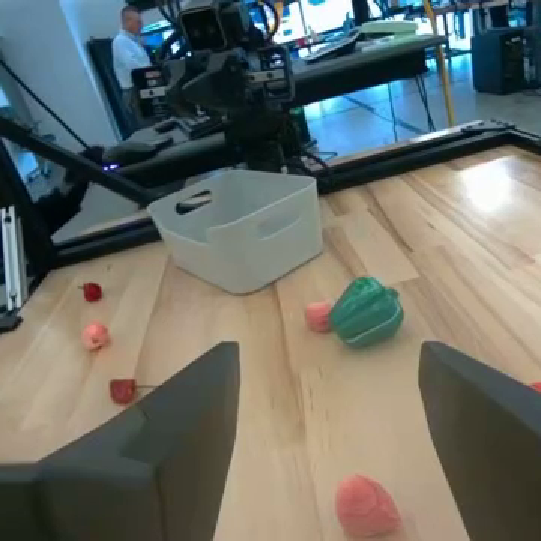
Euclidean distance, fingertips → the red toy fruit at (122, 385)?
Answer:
Approximately 331 mm.
